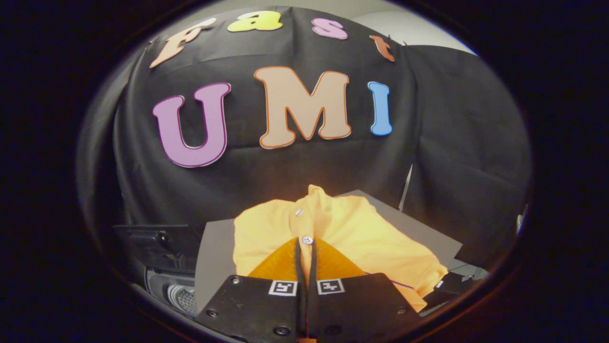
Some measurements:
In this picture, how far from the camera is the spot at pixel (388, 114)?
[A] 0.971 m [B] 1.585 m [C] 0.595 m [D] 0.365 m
C
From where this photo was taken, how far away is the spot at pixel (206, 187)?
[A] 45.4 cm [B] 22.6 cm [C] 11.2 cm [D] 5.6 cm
A
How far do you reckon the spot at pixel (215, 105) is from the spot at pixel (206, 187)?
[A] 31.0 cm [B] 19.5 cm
A
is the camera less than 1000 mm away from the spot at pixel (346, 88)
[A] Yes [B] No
A
